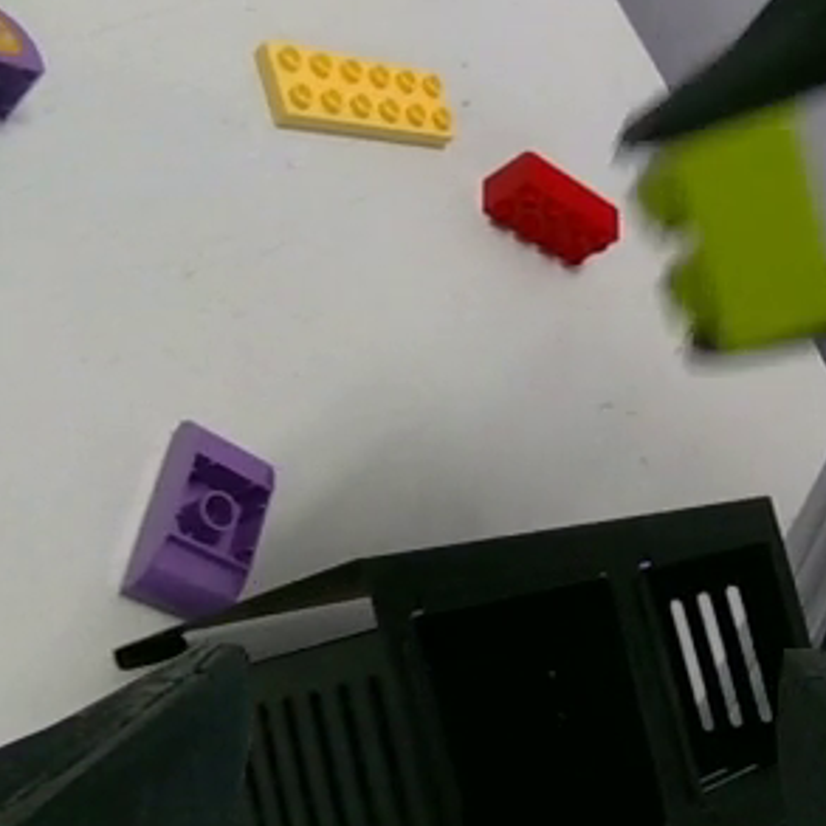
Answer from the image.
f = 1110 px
Suppose a toy car drives from the purple lego at column 210, row 506 straight to the photo's right side. Does it have to cross the middle of the photo?

yes

Does the left side of the frame lie nearer to the purple lego at column 210, row 506 than the right side does?

yes

